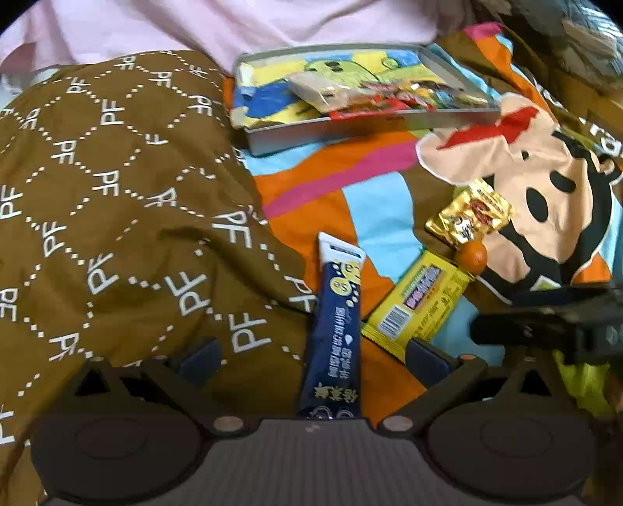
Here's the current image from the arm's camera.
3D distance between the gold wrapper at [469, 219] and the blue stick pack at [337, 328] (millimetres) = 193
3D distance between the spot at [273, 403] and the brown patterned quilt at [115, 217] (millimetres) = 185
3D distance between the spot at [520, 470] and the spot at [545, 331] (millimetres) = 91
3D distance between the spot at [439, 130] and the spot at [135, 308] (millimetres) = 362
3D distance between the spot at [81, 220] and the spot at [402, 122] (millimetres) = 340
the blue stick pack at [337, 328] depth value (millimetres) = 189
